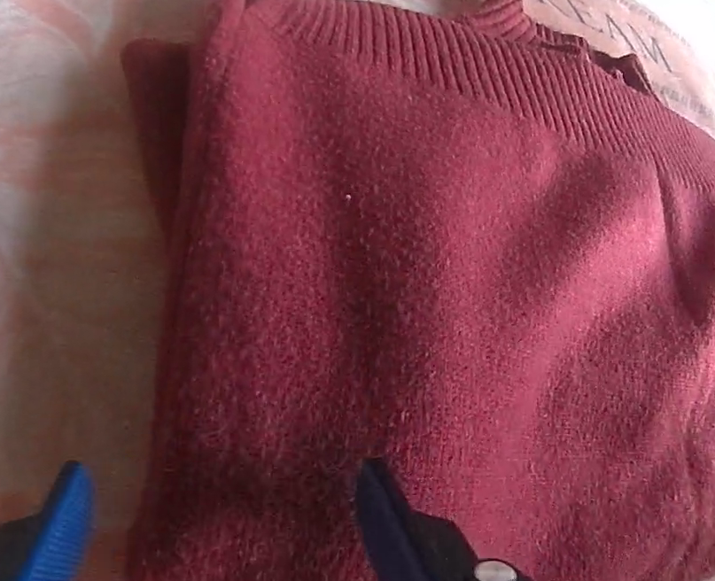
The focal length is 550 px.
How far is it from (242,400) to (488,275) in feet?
0.304

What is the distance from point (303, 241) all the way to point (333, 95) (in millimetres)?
66

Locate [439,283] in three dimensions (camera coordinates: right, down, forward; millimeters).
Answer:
(25, -2, 166)

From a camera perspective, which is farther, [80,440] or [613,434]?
[613,434]

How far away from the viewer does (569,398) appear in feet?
0.625

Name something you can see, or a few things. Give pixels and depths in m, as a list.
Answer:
- maroon sweater [491,275]: 0.181 m

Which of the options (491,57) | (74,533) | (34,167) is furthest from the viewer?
(491,57)

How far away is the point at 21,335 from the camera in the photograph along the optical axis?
153 mm

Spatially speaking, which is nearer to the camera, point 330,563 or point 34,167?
point 330,563

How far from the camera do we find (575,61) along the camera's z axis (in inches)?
10.62

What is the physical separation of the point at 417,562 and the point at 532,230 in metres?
0.147

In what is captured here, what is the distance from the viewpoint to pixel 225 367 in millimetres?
135

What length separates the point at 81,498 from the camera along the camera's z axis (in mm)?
96

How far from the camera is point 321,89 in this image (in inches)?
7.49

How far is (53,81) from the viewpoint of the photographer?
18.9 cm

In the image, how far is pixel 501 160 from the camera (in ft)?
0.677

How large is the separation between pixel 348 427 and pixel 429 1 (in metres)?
0.257

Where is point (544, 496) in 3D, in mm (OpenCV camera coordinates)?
(69, 69, 176)
